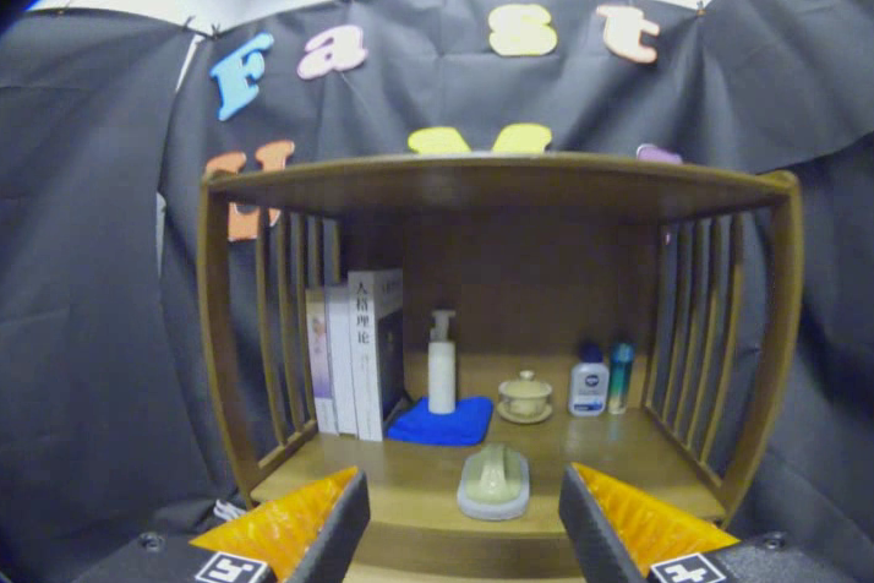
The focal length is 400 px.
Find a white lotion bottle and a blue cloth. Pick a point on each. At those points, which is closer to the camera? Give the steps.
White lotion bottle: pixel (442, 348), depth: about 60.6 cm
Blue cloth: pixel (426, 428), depth: about 53.7 cm
Compare the depths: 53.7 < 60.6
Closer: blue cloth
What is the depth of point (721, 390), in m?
0.369
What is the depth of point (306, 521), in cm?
9.7
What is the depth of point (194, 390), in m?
1.016
